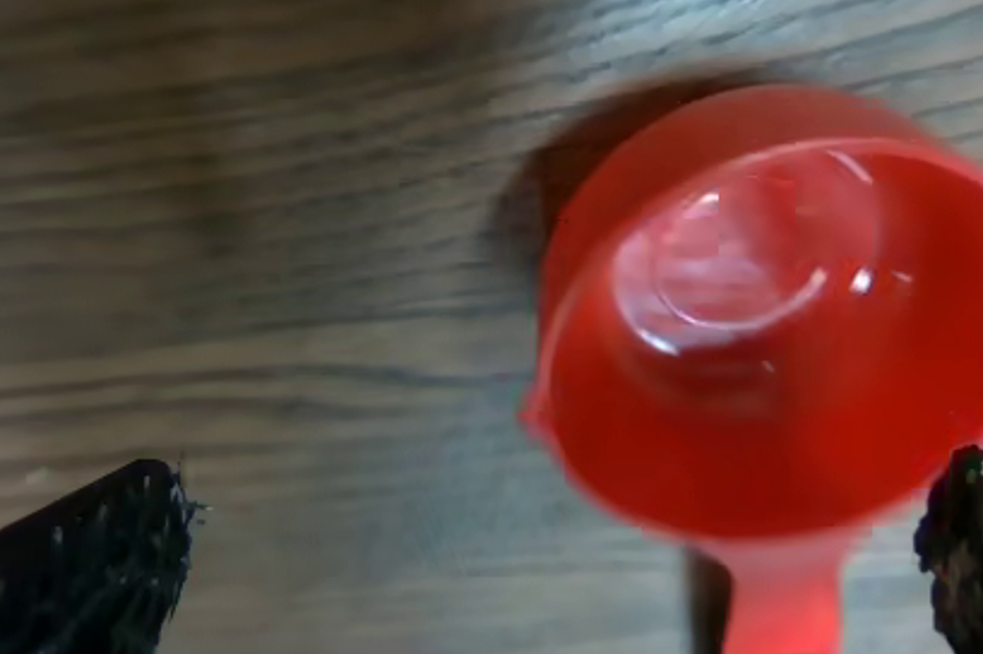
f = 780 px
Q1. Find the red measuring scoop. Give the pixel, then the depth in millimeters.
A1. column 794, row 316, 124mm

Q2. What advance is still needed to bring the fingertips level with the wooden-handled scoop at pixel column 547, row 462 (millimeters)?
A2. not found

